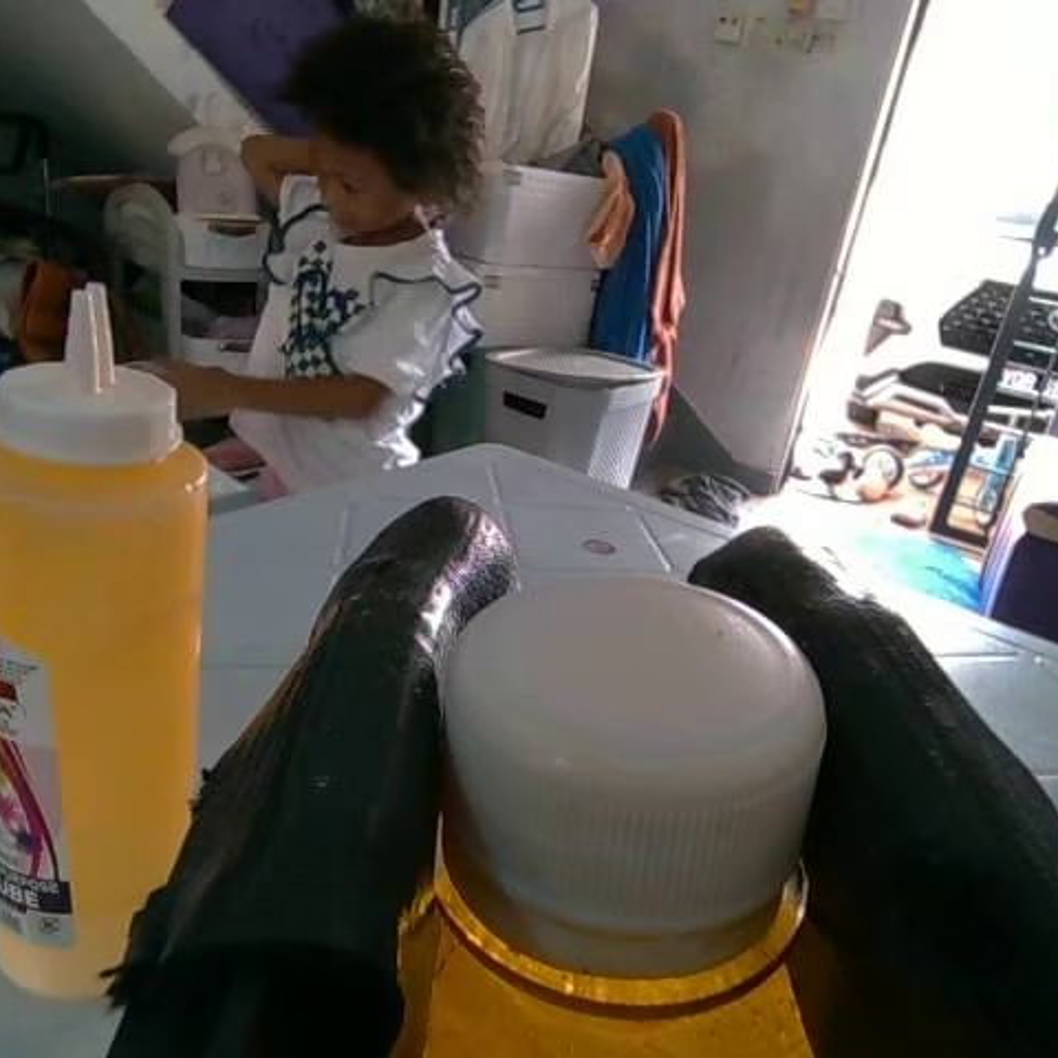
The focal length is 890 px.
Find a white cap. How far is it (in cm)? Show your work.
Location: (635, 721)
Endpoints: (633, 580), (633, 975)
Span in the image = 975 - 580 = 395 px
Actual span: about 3.0 cm
Depth = focal length * actual span / span in the image = 890 * 3.0 / 395 = 6.8 cm
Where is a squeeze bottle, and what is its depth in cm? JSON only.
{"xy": [82, 494], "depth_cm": 18.4}
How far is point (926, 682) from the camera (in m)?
0.065
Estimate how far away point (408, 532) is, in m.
0.088
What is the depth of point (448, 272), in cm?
108.9
